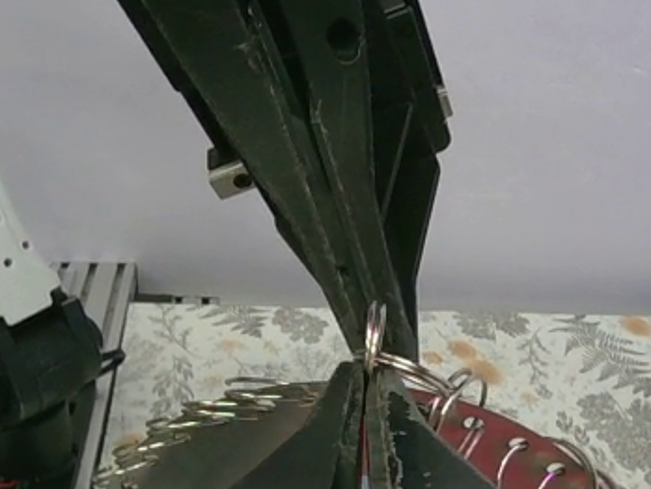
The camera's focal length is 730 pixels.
<question>Give me the difference in range between point (480, 0) and point (325, 204), the first being farther. Round it.</question>
<answer>56 cm</answer>
<question>Give me the difference in range between point (646, 77) and point (349, 122), the first being farther. Round it.</question>
<answer>61 cm</answer>
<question>Does the gap between the lens and point (443, 353) exceed 170 cm?</question>
<answer>no</answer>
<question>Let me know the depth of point (482, 486). Round it.</question>
<answer>8 cm</answer>
<question>Determine whether point (23, 195) is positioned at a distance of less than 55 cm from the camera.</question>
<answer>no</answer>
<question>What is the Euclidean distance between point (325, 204) and point (480, 0)? Round it.</question>
<answer>62 cm</answer>
<question>For the log: distance between point (482, 486) and point (443, 353)? Round it.</question>
<answer>69 cm</answer>
